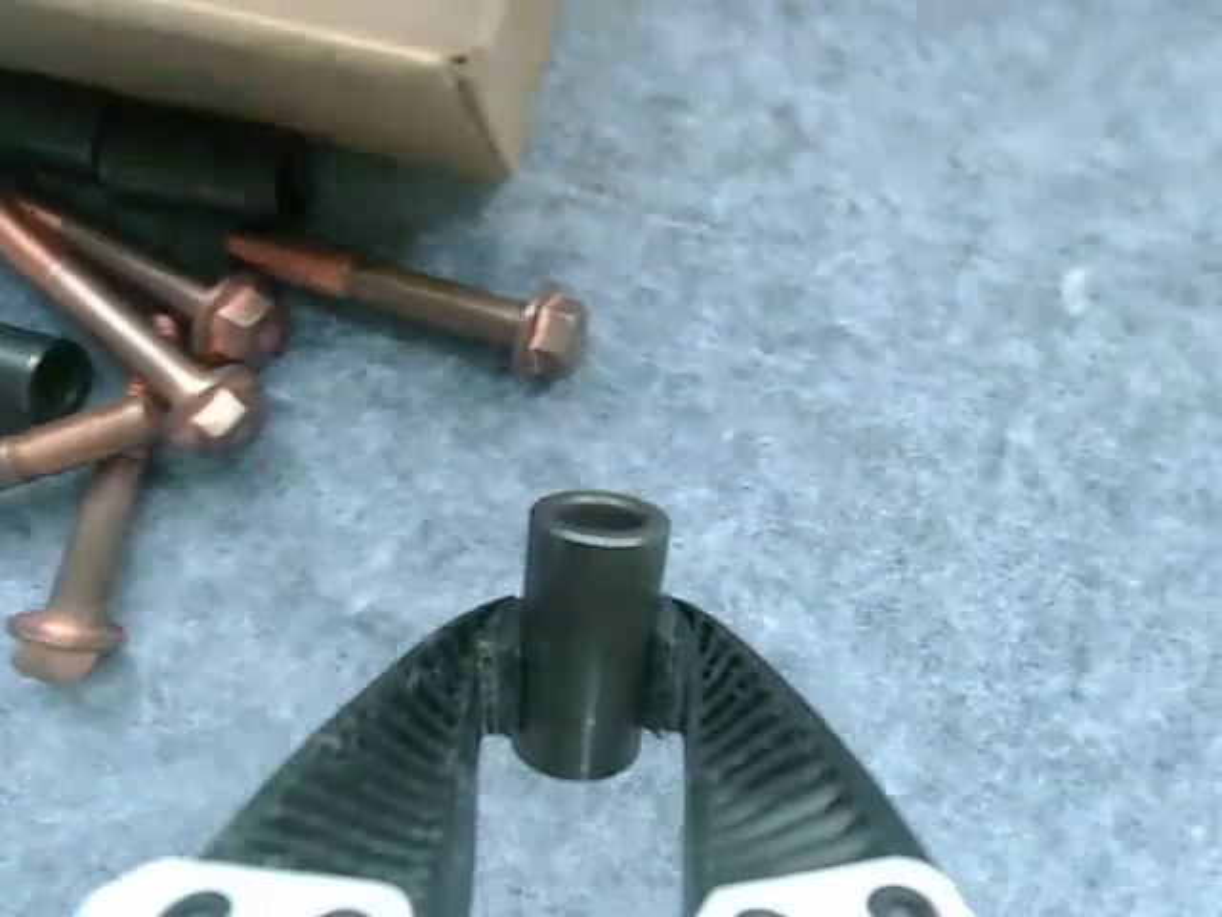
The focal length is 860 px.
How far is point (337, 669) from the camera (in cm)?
17.9
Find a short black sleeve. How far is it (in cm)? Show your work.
Location: (594, 572)
Edges: (521, 628), (650, 642)
Span in the image = √((650 − 521)² + (642 − 628)²) = 130 px
Actual span ≈ 1.7 cm
Distance from the camera = focal length × actual span ÷ span in the image = 860 × 1.7 ÷ 130 = 11.2 cm
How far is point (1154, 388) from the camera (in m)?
0.17
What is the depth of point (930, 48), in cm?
17.2
